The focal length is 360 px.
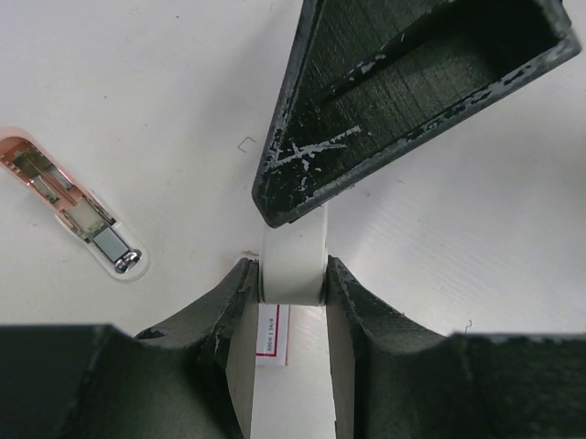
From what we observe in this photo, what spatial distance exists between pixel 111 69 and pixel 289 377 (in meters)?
0.275

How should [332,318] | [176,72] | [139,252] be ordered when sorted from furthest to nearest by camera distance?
1. [176,72]
2. [139,252]
3. [332,318]

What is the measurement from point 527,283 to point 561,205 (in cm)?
7.7

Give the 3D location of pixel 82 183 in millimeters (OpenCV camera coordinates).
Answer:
(-152, -29, 257)

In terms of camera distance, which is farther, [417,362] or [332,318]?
[332,318]

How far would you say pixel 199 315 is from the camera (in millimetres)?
86

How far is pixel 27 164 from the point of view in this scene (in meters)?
0.209

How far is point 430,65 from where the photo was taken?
8.7cm

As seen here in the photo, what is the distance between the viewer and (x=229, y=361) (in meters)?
0.081

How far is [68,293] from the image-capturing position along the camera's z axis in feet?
0.764

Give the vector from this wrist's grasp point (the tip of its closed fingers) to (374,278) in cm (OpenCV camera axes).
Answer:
(5.7, 2.1, 10.4)

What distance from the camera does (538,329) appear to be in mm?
252

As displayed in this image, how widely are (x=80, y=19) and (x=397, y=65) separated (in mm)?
328

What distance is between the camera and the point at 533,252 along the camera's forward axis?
0.271 m

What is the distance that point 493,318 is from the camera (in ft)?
0.826

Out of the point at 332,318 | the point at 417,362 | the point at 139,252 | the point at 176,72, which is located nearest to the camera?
the point at 417,362

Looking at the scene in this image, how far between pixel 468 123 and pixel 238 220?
0.692 ft

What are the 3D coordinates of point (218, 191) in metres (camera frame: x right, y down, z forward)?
(-0.055, -0.023, 0.264)

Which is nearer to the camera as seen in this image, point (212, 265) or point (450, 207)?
point (212, 265)

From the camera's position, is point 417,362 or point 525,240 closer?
point 417,362

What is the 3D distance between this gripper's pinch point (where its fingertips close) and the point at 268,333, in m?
0.089

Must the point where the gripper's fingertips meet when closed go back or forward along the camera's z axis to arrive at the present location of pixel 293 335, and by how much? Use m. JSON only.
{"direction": "forward", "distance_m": 0.087}

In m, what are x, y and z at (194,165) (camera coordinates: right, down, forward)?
(-0.074, -0.044, 0.269)

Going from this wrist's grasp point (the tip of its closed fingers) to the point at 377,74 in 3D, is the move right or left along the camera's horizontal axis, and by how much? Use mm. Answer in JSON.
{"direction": "right", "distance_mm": 21}

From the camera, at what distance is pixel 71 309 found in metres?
0.230

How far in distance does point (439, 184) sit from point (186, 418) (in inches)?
10.49

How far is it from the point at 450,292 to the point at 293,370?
0.407ft
